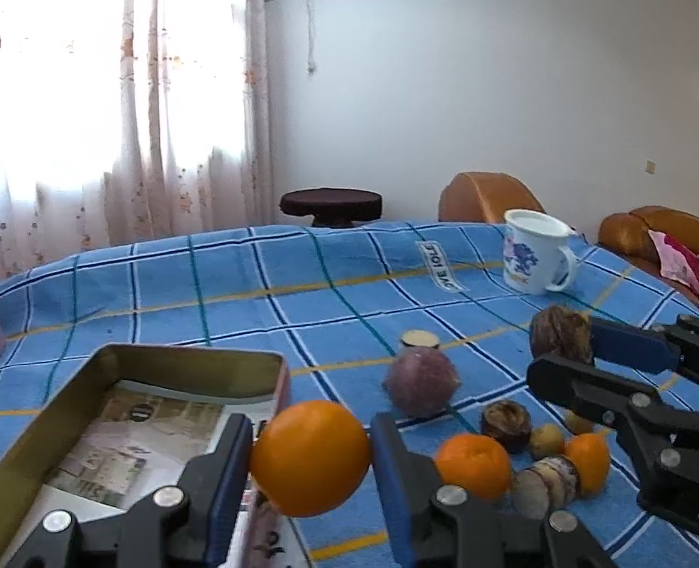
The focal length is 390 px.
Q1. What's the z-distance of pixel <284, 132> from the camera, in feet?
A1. 8.2 ft

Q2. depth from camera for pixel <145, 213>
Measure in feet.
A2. 4.3 ft

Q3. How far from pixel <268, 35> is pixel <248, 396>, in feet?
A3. 9.1 ft

